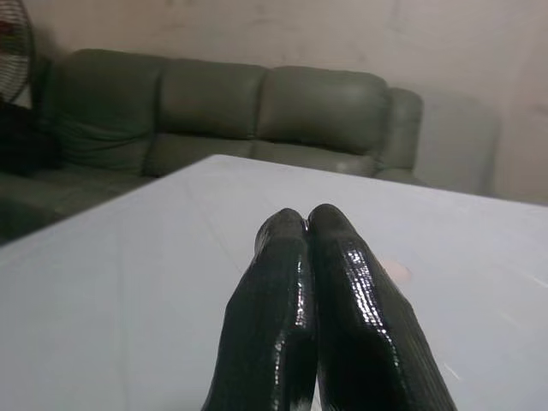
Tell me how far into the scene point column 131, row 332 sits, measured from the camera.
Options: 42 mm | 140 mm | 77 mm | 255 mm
255 mm
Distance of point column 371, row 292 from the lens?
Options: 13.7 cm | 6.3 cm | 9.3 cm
6.3 cm
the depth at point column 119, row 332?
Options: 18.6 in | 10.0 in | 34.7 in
10.0 in
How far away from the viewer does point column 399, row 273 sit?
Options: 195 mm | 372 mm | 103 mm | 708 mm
372 mm
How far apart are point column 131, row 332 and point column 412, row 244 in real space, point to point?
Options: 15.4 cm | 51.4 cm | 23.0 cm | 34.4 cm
34.4 cm
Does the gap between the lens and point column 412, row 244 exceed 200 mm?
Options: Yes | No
Yes
